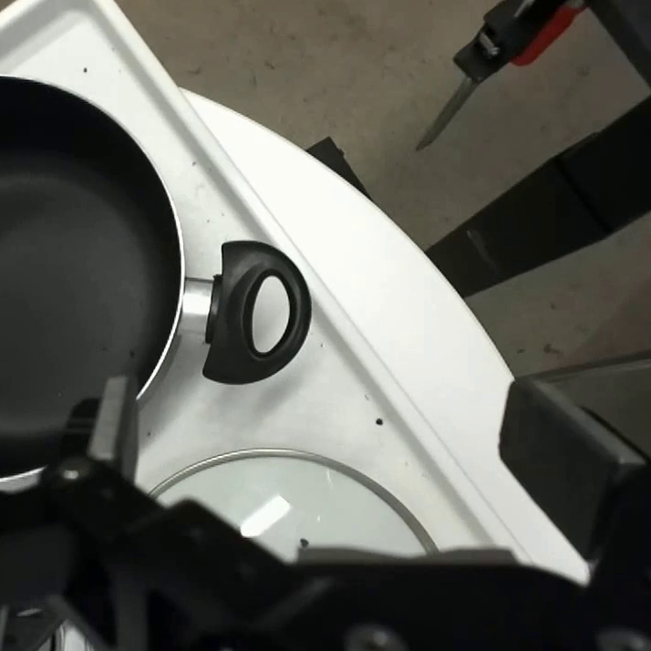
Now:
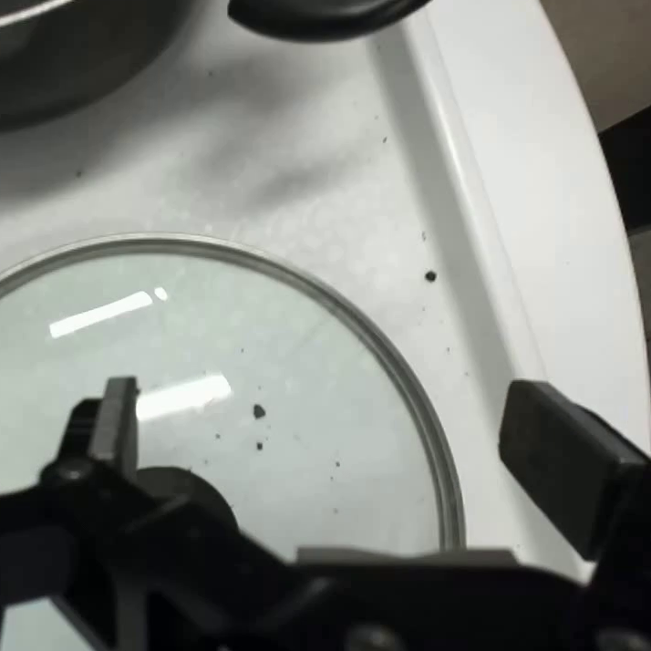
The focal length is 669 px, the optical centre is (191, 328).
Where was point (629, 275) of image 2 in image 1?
[505, 375]
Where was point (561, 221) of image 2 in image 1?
[449, 356]
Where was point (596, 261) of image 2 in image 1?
[481, 373]
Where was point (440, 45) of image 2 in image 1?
[335, 272]
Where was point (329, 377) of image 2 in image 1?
[339, 507]
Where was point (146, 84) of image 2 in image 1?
[167, 365]
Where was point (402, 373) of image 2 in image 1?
[382, 490]
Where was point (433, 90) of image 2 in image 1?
[338, 316]
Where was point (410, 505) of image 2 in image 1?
hidden
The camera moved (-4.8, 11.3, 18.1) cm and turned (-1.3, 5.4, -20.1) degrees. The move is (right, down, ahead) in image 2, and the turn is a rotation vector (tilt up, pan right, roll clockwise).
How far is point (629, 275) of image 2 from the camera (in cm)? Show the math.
Same point in image 1: (505, 375)
Lens distortion: small
Without the rotation = (505, 375) rotated by (1.3, -5.4, 20.1) degrees = (401, 449)
Parallax in x = 401 - 629 = -228 px
Pixels from centre = 401 - 191 = 210 px
Depth = (focal length * move right - pixels from centre * move ahead) / parallax = (669 * (-4.8) - 210 * 18.1) / (-228) = (-3211.2 - 3801) / (-228) = -7012.2 / (-228) = 30.8 cm
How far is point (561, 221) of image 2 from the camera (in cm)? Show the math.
Same point in image 1: (449, 356)
Lens distortion: small
Without the rotation = (449, 356) rotated by (1.3, -5.4, 20.1) degrees = (358, 414)
Parallax in x = 358 - 561 = -203 px
Pixels from centre = 358 - 191 = 167 px
Depth = (focal length * move right - pixels from centre * move ahead) / parallax = (669 * (-4.8) - 167 * 18.1) / (-203) = (-3211.2 - 3022.7) / (-203) = -6233.9 / (-203) = 30.7 cm
